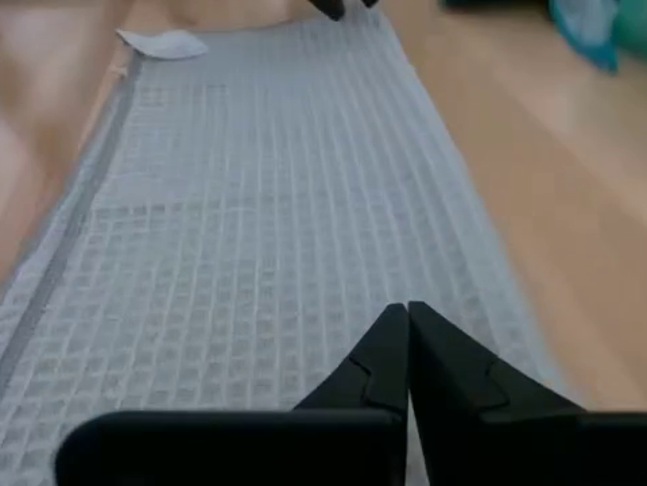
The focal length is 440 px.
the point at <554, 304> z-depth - 14 centimetres
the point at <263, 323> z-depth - 14 centimetres
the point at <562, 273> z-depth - 15 centimetres
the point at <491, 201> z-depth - 18 centimetres
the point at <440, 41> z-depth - 29 centimetres
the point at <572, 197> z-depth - 17 centimetres
